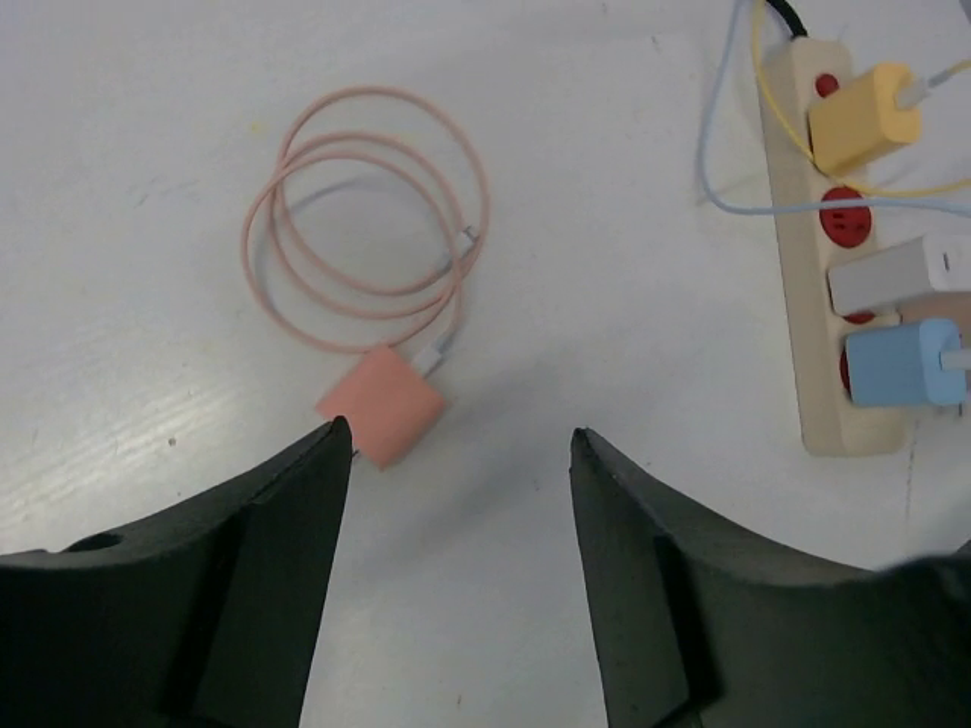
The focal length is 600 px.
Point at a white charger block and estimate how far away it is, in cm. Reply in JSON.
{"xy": [932, 264], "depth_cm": 28.1}
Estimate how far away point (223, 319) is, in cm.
27.3
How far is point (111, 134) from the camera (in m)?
0.268
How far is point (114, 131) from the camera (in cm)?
26.8
